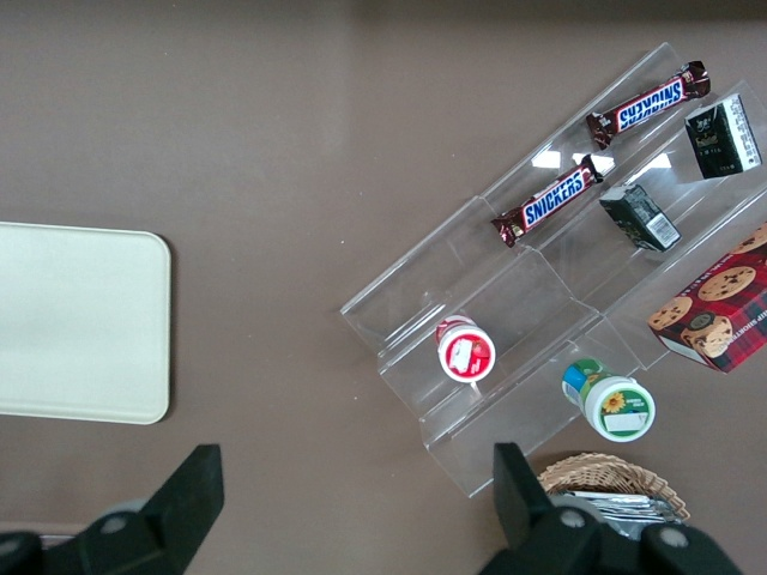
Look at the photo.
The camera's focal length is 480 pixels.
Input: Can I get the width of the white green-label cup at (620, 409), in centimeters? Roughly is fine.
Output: 5 centimeters
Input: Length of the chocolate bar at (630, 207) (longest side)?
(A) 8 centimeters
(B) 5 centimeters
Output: A
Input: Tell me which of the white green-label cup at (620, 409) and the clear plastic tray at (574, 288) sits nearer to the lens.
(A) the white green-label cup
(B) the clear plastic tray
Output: A
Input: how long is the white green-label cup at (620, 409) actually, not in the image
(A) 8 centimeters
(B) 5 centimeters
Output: A
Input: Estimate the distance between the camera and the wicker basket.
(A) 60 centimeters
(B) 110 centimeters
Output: A
